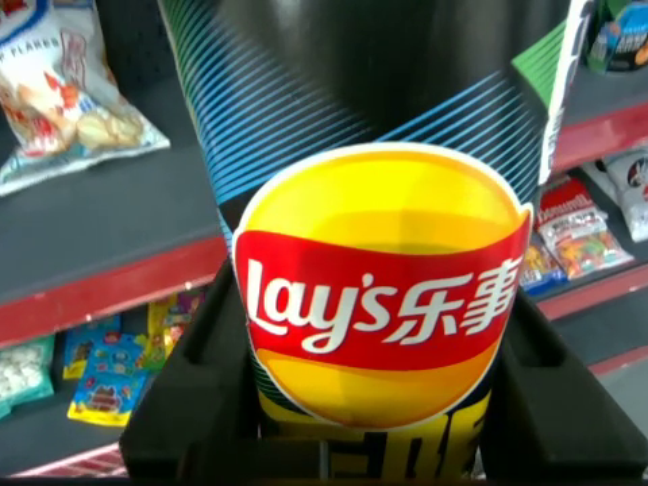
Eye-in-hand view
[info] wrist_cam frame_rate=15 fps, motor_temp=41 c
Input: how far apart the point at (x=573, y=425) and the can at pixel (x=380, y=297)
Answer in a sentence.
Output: The distance from the point at (x=573, y=425) to the can at pixel (x=380, y=297) is 1.2in.
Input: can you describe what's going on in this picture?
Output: a black and yellow lay's container with blue stripes fills the middle of the view, right up against the dark gripper. behind it are grey shelves with red edges, holding colorful bags and packets of snacks. it looks like a store or a store-style display.
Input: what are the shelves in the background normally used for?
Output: they're for storing and displaying products so people can pick them out.
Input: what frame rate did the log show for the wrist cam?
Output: the log shows a frame rate of 15 fps.
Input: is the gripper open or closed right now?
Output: partly open, around the container
